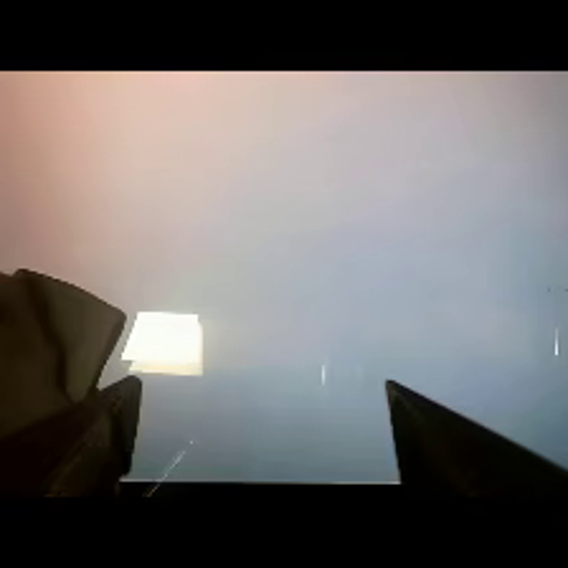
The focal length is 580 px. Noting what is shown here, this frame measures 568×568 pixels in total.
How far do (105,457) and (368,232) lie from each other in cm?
34.8

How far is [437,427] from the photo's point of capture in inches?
5.18

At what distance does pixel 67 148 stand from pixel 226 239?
0.487ft

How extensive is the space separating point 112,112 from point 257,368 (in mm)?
234

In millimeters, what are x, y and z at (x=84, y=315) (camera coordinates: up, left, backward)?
(0, 133, -477)

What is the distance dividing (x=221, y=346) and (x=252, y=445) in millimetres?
86

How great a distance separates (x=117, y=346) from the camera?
0.478 meters

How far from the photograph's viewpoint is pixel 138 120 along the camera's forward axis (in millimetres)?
460

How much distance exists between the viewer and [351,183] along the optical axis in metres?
0.448

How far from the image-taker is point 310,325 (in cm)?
45.8

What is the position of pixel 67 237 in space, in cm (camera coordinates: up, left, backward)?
(6.4, 14.6, -47.2)

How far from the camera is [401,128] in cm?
44.5

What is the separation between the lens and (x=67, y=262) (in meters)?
0.474

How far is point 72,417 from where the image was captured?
0.132 meters

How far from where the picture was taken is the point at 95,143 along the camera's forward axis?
46.4 cm

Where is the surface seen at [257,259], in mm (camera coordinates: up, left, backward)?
(44, -8, -456)

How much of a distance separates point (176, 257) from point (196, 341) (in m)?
0.069

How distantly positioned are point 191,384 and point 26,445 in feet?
1.177
